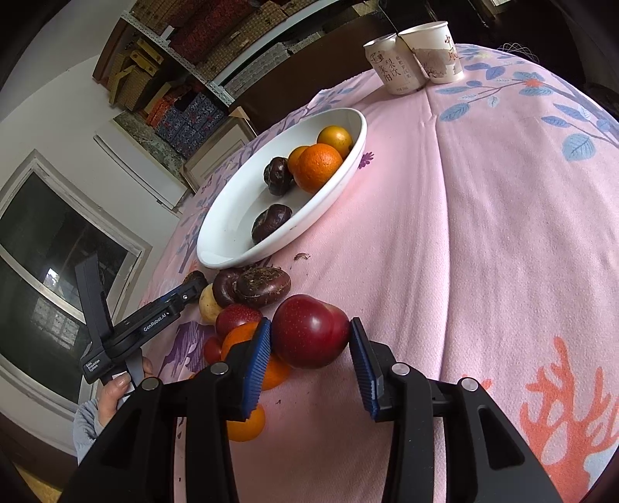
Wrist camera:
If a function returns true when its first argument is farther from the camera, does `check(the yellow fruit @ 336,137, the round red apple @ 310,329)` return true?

yes

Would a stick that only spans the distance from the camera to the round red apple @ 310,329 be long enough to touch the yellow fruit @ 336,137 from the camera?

no

